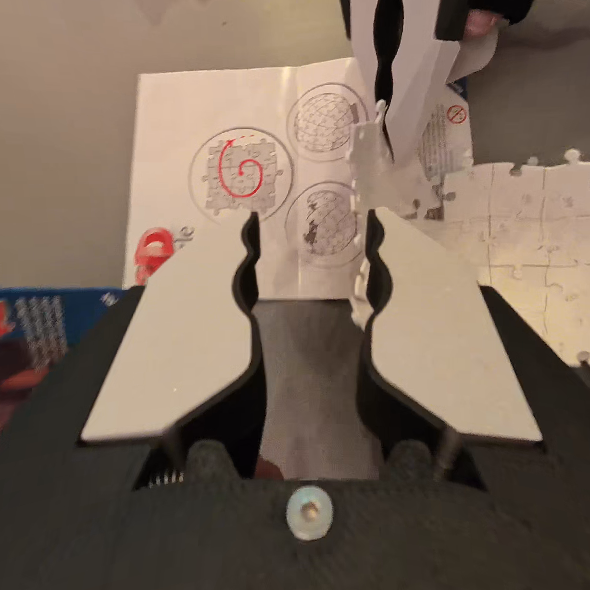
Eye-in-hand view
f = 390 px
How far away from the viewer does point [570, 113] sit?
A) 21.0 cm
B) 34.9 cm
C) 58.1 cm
A

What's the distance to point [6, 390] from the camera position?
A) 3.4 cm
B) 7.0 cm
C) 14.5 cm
C

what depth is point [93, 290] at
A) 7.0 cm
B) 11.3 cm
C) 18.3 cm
C

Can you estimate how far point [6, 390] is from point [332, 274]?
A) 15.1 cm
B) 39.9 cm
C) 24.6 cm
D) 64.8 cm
A

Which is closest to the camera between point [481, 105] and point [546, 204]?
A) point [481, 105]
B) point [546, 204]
B

